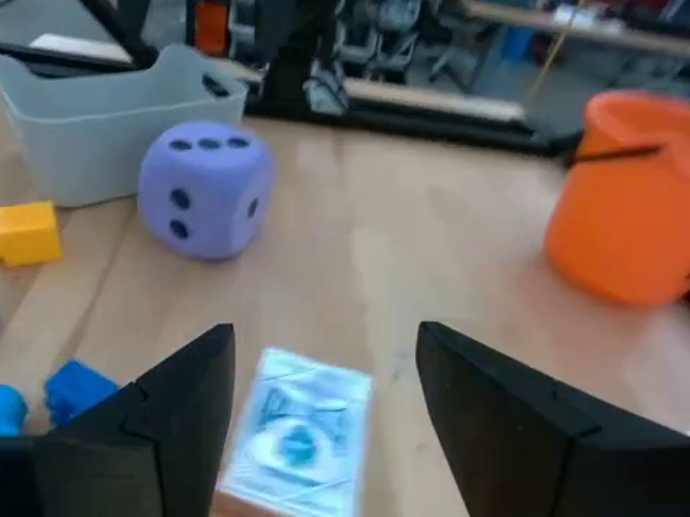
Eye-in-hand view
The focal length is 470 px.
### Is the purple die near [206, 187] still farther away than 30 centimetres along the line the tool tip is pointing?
No.

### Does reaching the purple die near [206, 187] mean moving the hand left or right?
Left.

